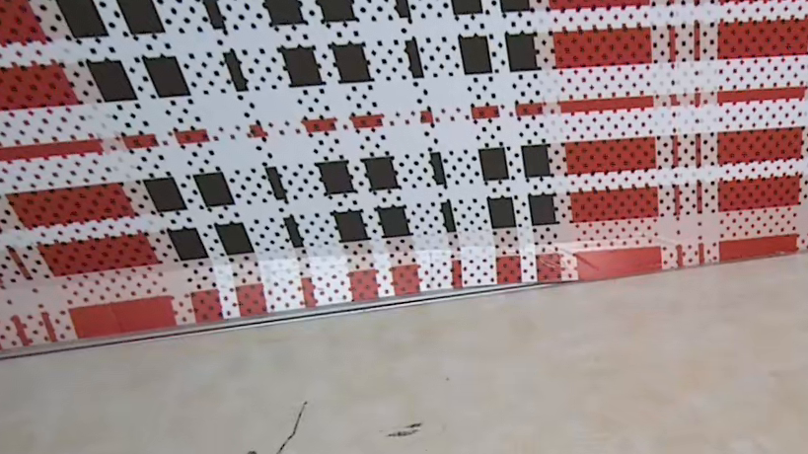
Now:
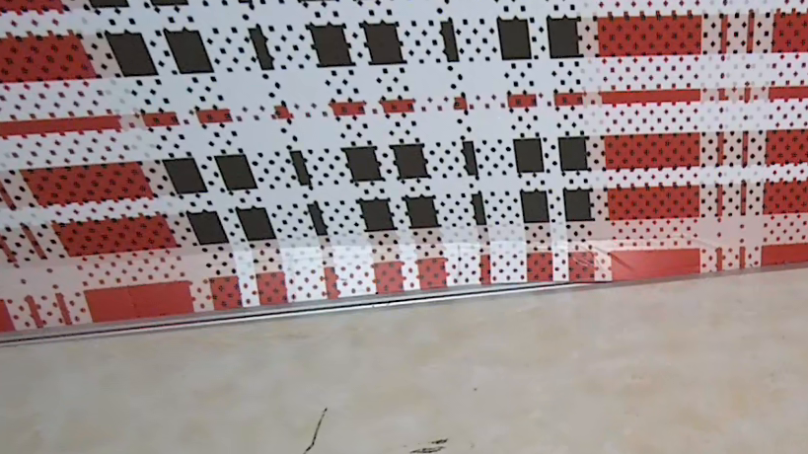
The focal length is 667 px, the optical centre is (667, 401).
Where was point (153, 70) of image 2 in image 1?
[132, 95]
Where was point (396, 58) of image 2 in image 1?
[364, 76]
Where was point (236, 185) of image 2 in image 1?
[214, 201]
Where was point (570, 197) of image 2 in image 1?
[535, 202]
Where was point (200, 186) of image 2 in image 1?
[180, 203]
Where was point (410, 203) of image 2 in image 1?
[382, 214]
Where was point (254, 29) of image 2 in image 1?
[228, 53]
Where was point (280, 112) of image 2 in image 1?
[255, 130]
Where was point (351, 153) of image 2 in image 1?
[324, 167]
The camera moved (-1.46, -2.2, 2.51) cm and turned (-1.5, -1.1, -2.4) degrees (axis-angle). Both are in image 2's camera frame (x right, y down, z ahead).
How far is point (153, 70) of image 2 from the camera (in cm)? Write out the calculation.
Match in image 1: (132, 95)
Lens distortion: small, but non-square pixels can throw off triangulation
Estimated depth ~ 38.3 cm
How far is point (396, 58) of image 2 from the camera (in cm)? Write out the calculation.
Match in image 1: (364, 76)
Lens distortion: small, but non-square pixels can throw off triangulation
Estimated depth ~ 40.4 cm
